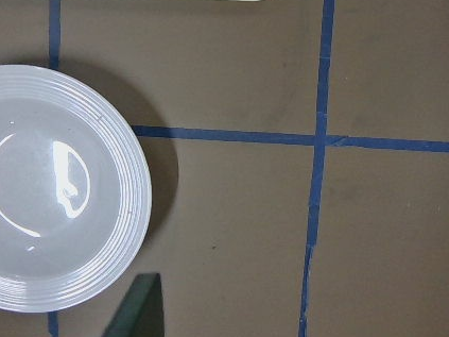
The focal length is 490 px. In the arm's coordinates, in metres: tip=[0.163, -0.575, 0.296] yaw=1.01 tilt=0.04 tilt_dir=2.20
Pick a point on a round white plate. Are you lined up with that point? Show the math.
Round white plate: at (40, 178)
Where the gripper would land: (282, 141)
Error right in the picture ~ -0.224 m
Error up in the picture ~ -0.027 m
Picture right, in the arm's axes = (cos(yaw), sin(yaw)) = (cos(1.01), sin(1.01)) = (0.532, 0.847)
Picture up, in the arm's axes = (-sin(yaw), cos(yaw)) = (-0.847, 0.532)
Move = error right * picture right + error up * picture up = -0.224 * (0.532, 0.847) + (-0.027) * (-0.847, 0.532) = (-0.096, -0.204) m
Goal = tip + move = (0.163, -0.575) + (-0.096, -0.204) = (0.067, -0.779) m
Length of the move = sqrt((-0.096)**2 + (-0.204)**2) = 0.225 m
Lined up (within 0.02 m)? 0.225 >= 0.02, so no
